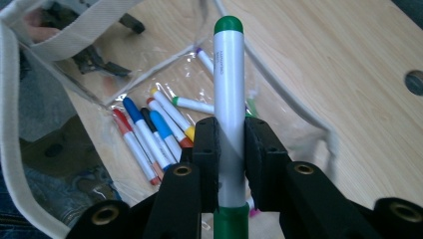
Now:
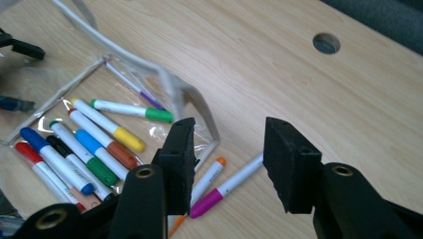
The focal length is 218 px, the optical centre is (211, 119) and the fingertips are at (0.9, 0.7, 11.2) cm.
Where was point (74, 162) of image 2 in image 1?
[159, 140]
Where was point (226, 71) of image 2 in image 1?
[309, 87]
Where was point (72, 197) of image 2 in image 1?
[152, 170]
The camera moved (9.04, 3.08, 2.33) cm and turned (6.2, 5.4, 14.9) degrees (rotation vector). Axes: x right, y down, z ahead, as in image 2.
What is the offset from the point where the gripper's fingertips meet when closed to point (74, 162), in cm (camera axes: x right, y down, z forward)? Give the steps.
In image 1: (159, 140)
Lens distortion: small
Corrected for the turn = (159, 140) rotated by (-6.2, -5.4, -14.9) degrees = (146, 181)
Parallax in x = 146 - 74 = 72 px
Pixels from centre = 146 - 211 = -65 px
Depth = (focal length * move right - pixels from centre * move ahead) / parallax = (218 * 9.04 - (-65) * 2.33) / 72 = (1970.72 - (-151.45)) / 72 = 2122.17 / 72 = 29.5 cm
Right of the camera ~ -18.8 cm
Down from the camera ~ 5.9 cm
From the fingertips = (right, down, depth) - fingertips = (-18.8, 5.9, 29.5) - (0.9, 0.7, 11.2) = (-19.7, 5.2, 18.3) cm
Between the fingers? no
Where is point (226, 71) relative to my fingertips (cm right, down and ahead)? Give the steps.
In image 1: (309, 87)
Lens distortion: small
Corrected for the turn = (309, 87) rotated by (-6.2, -5.4, -14.9) degrees = (276, 91)
Parallax in x = 276 - 226 = 50 px
Pixels from centre = 276 - 211 = 65 px
Depth = (focal length * move right - pixels from centre * move ahead) / parallax = (218 * 9.04 - 65 * 2.33) / 50 = (1970.72 - 151.45) / 50 = 1819.27 / 50 = 36.4 cm
Right of the camera ~ 2.7 cm
Down from the camera ~ -8.1 cm
From the fingertips = (right, down, depth) - fingertips = (2.7, -8.1, 36.4) - (0.9, 0.7, 11.2) = (1.8, -8.8, 25.2) cm
Between the fingers? no
